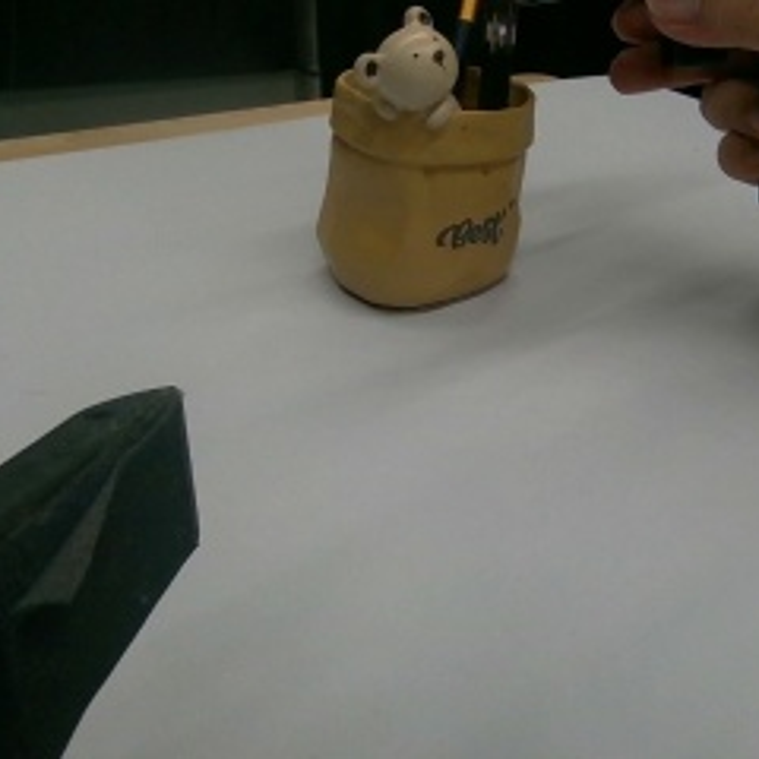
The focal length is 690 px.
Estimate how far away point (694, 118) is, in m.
0.551
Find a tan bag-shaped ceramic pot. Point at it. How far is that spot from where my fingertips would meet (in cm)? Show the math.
Where the fingertips would meet: pixel (521, 426), depth ≈ 11.4 cm
Tan bag-shaped ceramic pot: pixel (422, 213), depth ≈ 25.1 cm
Forward = object depth − fingertip depth = 25.1 − 11.4 = 13.7 cm
Right of the fingertips ≈ -2.4 cm
Down from the fingertips ≈ -6.9 cm
Total distance = √(forward² + right² + down²) = √(13.7² + (-2.4)² + (-6.9)²) = 15.5 cm
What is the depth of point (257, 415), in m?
0.220
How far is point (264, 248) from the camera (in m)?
0.314
